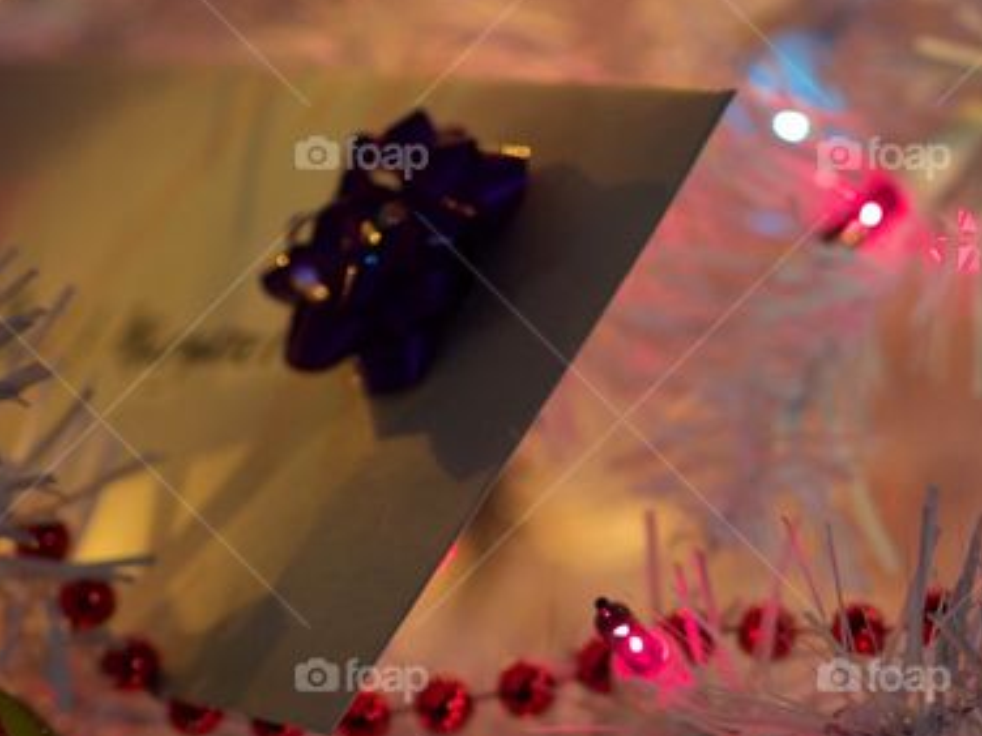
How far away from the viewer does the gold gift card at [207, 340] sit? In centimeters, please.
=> about 50.7 centimeters
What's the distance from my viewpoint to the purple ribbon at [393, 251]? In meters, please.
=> about 0.481 meters
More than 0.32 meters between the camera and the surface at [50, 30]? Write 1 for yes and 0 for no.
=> 1
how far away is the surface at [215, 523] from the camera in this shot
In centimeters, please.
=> about 49.2 centimeters
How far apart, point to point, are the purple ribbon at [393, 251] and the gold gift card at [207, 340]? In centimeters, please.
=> about 3.8 centimeters
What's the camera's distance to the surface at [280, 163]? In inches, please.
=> about 20.2 inches
